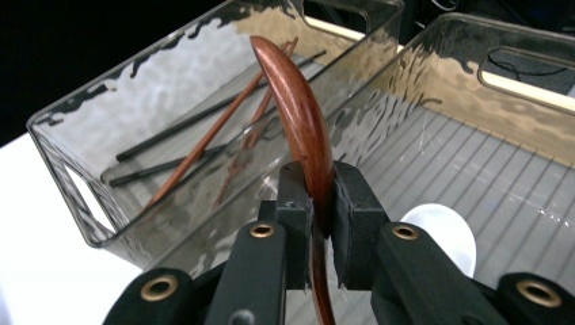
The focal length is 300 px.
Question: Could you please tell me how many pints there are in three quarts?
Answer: There are six pints in three quarts.

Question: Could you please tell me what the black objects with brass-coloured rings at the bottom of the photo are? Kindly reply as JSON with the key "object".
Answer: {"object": "gripper fingers"}

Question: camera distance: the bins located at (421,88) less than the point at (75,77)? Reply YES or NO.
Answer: YES

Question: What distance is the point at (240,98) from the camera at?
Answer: around 29.1 cm

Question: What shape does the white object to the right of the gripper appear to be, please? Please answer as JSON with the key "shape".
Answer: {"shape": "oval"}

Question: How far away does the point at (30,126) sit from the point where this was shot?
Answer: around 21.6 cm

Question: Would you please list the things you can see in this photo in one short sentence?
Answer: I can see a black gripper holding a glossy brown utensil, two see-through bins, some black and reddish-brown sticks, and a white rounded object.

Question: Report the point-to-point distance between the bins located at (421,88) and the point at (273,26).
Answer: around 18.5 cm

